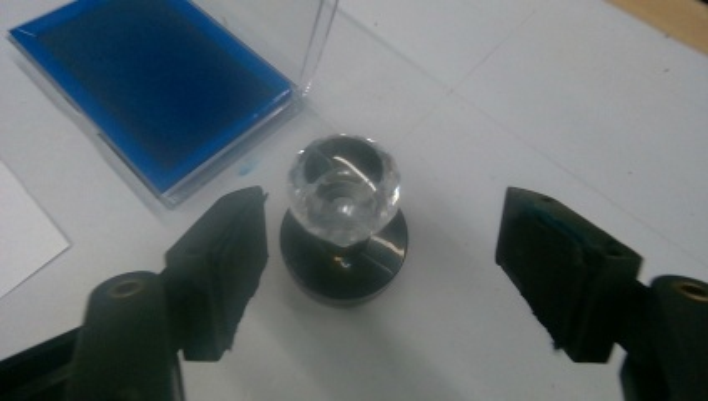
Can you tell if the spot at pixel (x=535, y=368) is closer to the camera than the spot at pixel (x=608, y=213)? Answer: Yes
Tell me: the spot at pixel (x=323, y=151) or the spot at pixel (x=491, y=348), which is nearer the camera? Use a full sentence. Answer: In the depth comparison of the spot at pixel (x=323, y=151) and the spot at pixel (x=491, y=348), the closer one is the spot at pixel (x=323, y=151).
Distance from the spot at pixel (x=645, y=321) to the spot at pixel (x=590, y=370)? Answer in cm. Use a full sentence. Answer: The spot at pixel (x=590, y=370) and the spot at pixel (x=645, y=321) sit about 11.7 cm from each other.
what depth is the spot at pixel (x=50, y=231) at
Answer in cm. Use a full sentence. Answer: The camera is separated from the spot at pixel (x=50, y=231) by 16.3 cm.
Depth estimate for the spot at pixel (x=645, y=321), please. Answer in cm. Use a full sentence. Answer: The depth at the spot at pixel (x=645, y=321) is 6.5 cm.
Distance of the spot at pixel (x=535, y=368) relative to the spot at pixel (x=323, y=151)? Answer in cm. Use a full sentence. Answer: Measured in 3D, the distance from the spot at pixel (x=323, y=151) to the spot at pixel (x=535, y=368) is 13.1 cm.
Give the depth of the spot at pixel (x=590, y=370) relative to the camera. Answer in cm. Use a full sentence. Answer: The distance from the camera to the spot at pixel (x=590, y=370) is 15.7 cm.
